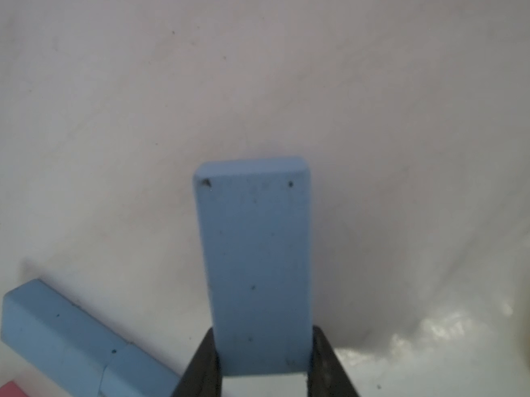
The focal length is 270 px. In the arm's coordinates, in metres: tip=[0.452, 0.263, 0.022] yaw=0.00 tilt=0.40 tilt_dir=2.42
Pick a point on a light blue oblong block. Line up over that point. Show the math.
Light blue oblong block: pixel (272, 352)
Where the gripper would land: (264, 345)
Error right in the picture ≈ 0.007 m
Error up in the picture ≈ 0.010 m, after correcting for the viewing angle (in raw pixels, the point is below the landing spot)
Picture right, in the arm's axes = (cos(yaw), sin(yaw)) = (cos(0.00), sin(0.00)) = (1.000, 0.000)
Picture up, in the arm's axes = (-sin(yaw), cos(yaw)) = (0.000, 1.000)
Move = error right × picture right + error up × picture up = 0.007 × (1.000, 0.000) + 0.010 × (0.000, 1.000) = (0.007, 0.010) m
Goal = tip + move = (0.452, 0.263) + (0.007, 0.010) = (0.459, 0.273) m
Length of the move = √(0.007² + 0.010²) = 0.012 m
Lined up before the move (within 0.02 m)? 0.012 < 0.02, so yes
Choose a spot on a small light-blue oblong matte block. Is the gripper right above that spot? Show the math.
Small light-blue oblong matte block: pixel (51, 332)
Where the gripper would land: (264, 345)
Error right in the picture ≈ -0.093 m
Error up in the picture ≈ -0.012 m, after correcting for the viewing angle (in raw pixels, the point is above the landing spot)
Picture right, in the arm's axes = (cos(yaw), sin(yaw)) = (cos(0.00), sin(0.00)) = (1.000, 0.000)
Picture up, in the arm's axes = (-sin(yaw), cos(yaw)) = (0.000, 1.000)
Move = error right × picture right + error up × picture up = -0.093 × (1.000, 0.000) + (-0.012) × (0.000, 1.000) = (-0.093, -0.012) m
Goal = tip + move = (0.452, 0.263) + (-0.093, -0.012) = (0.359, 0.251) m
Length of the move = √((-0.093)² + (-0.012)²) = 0.094 m
Lined up (within 0.02 m)? 0.094 ≥ 0.02, so no
